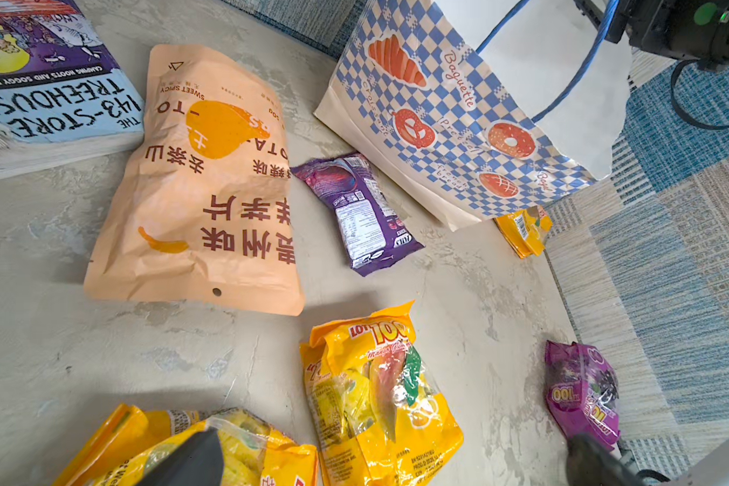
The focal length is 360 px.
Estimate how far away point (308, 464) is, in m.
0.285
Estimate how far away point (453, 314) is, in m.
0.550
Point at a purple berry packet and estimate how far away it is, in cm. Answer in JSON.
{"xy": [377, 238], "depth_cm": 46.5}
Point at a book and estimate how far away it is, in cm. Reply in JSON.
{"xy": [40, 101], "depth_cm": 28.4}
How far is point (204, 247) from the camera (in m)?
0.305
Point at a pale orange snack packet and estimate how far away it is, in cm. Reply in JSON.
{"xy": [198, 232], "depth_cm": 31.2}
